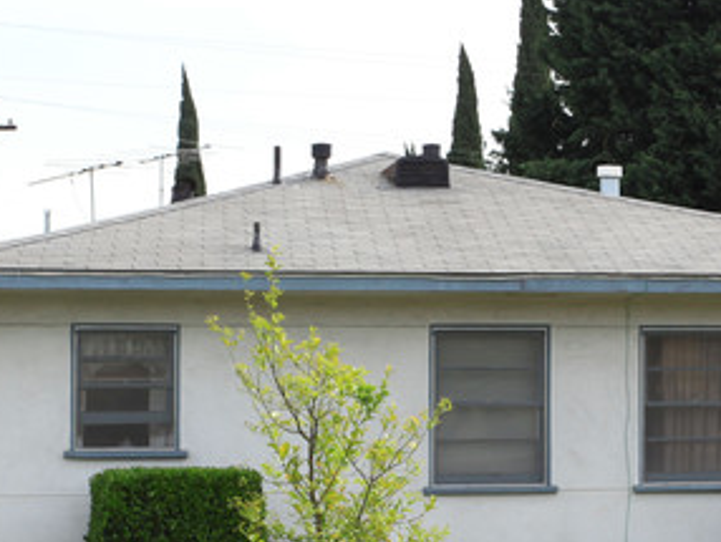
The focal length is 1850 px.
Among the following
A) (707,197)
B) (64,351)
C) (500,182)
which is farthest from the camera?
(707,197)

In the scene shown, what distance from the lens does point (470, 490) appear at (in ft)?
53.2

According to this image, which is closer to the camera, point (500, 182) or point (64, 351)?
point (64, 351)

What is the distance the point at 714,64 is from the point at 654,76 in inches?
57.2

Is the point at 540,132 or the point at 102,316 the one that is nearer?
the point at 102,316

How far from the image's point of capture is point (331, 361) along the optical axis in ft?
37.8

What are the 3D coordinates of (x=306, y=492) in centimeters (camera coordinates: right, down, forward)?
(-34, 139, 1160)

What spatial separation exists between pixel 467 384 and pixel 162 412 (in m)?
2.70

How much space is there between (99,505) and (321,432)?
11.7ft

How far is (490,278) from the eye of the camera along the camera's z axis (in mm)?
15874

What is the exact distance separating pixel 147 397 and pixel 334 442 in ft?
15.6

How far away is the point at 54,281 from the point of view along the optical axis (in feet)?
50.3

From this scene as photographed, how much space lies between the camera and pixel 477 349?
16.5 metres

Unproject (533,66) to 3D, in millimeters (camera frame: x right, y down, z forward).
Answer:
(3931, -4633, 42348)

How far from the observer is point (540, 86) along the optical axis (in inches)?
1620

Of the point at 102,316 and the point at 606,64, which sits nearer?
the point at 102,316

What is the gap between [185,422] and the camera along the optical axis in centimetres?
1592

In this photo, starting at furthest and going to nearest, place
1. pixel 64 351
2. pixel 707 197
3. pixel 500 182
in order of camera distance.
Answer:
pixel 707 197 > pixel 500 182 > pixel 64 351

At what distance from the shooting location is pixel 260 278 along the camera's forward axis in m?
15.7

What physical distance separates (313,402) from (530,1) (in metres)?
33.8

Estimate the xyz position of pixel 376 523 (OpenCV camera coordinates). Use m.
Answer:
(0.10, 1.56, 11.43)

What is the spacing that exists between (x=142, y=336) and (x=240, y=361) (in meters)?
0.90

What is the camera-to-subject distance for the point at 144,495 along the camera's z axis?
1479 centimetres
